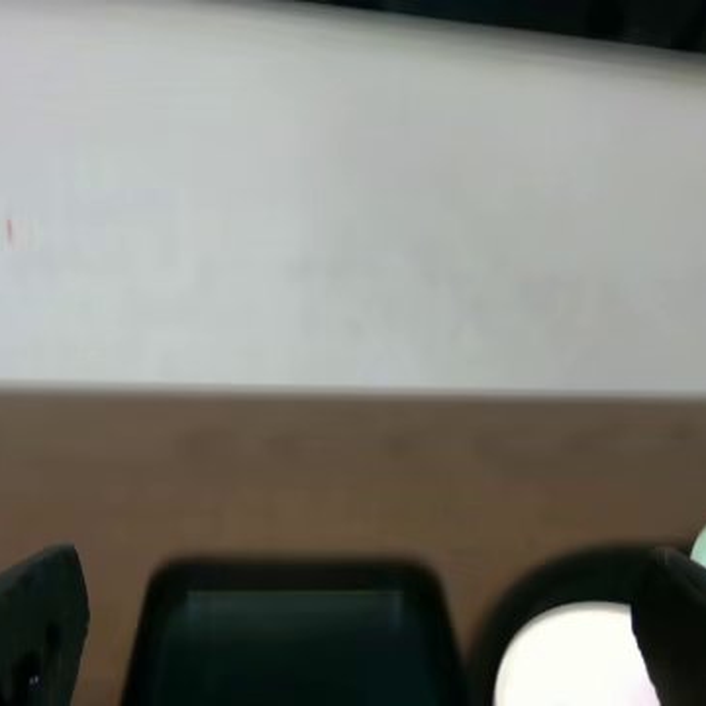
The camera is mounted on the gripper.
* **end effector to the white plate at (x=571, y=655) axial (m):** 0.210
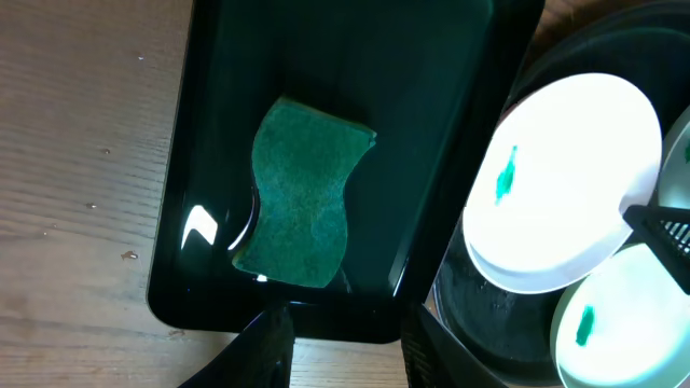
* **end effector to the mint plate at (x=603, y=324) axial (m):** 0.193
